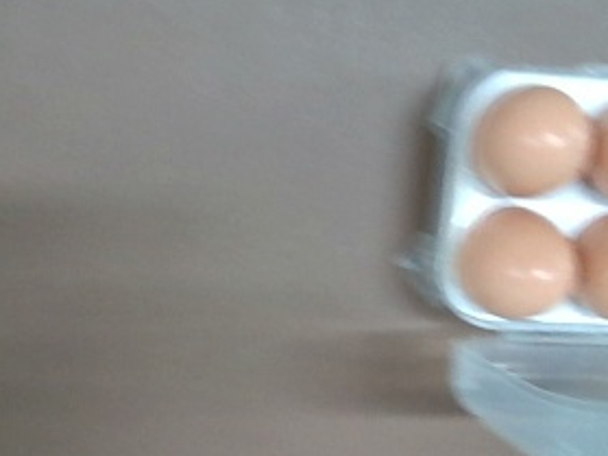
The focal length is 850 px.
[request] What's the z-distance of pixel (149, 14) from the camera in inches?
[reply] around 12.7 inches
[request] Point to the tray.
[reply] (452, 193)
[request] Are the camera and the eggs at (534, 145) separated by more than 6 inches? True or false?
[reply] true
